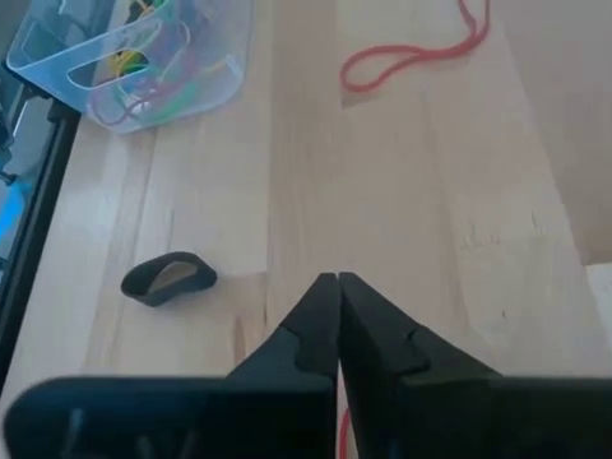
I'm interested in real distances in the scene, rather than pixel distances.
What's the spatial distance between the point at (116, 49) and the point at (112, 230)? Reply in plain English.

Close to 11.5 cm.

Please determine whether the point at (258, 186) is closer to the camera than the point at (3, 84). (Y/N)

Y.

How much is the distance from the point at (429, 209) to the point at (258, 186)? Reply in plain English.

Straight line: 9.9 cm.

Depth to the point at (545, 298), please. Reply in plain English.

The point at (545, 298) sits about 16.6 cm away.

Please report the distance between the lens and the point at (112, 230). Reply in plain English.

27.6 cm from the camera.

I need to know if the point at (429, 209) is closer than 35 cm to the camera. (Y/N)

Y.

